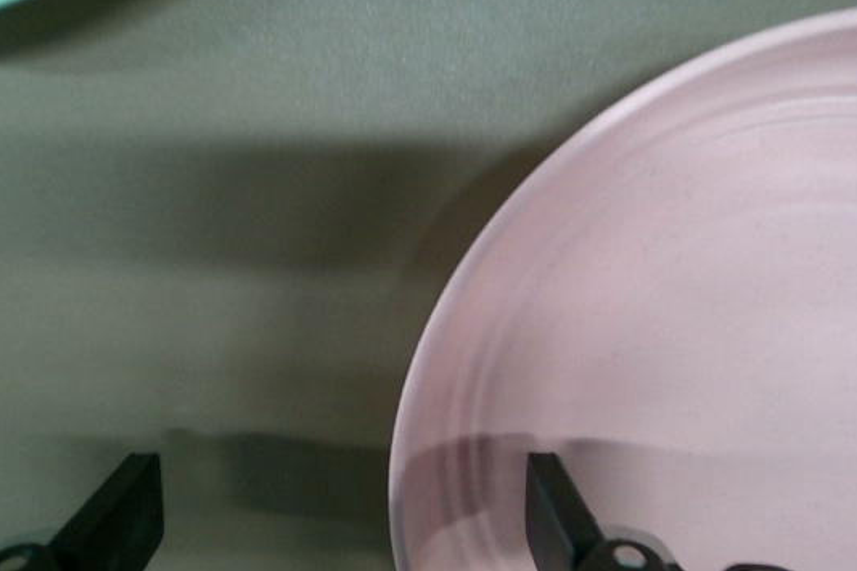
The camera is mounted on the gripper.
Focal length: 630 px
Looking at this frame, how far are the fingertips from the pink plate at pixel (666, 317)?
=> around 89 mm
